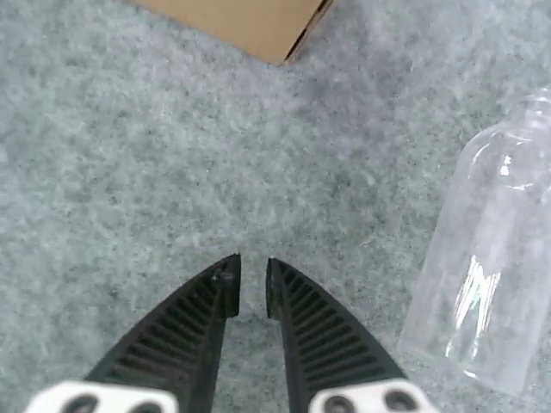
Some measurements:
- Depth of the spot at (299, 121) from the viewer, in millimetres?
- about 151 mm
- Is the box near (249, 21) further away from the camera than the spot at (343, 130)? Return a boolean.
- false
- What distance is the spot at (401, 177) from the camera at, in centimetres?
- about 16.0 cm
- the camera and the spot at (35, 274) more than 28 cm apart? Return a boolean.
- false
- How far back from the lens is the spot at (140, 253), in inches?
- about 5.2 in
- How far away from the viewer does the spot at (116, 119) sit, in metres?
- about 0.135 m
